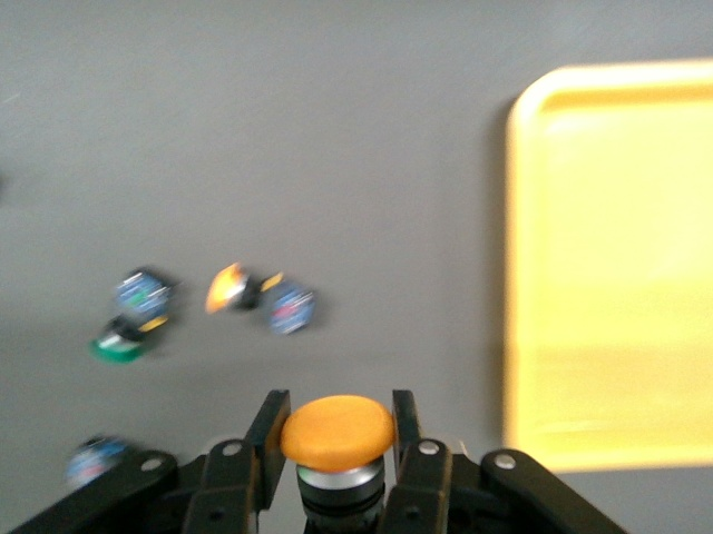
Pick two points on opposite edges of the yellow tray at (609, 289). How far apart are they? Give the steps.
Actual size ≈ 33.5 cm
Edges: (608, 66), (608, 467)
Size in pixels = 467 - 66 = 401 px
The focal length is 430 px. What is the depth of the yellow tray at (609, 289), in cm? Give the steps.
Distance from the camera = focal length * actual size / size in pixels = 430 * 33.5 / 401 = 35.9 cm
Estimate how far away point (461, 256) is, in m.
0.373
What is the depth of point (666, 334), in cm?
38.5
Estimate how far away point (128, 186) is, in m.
0.365
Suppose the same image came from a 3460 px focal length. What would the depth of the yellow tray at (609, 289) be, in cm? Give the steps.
Distance from the camera = focal length * actual size / size in pixels = 3460 * 33.5 / 401 = 289.1 cm
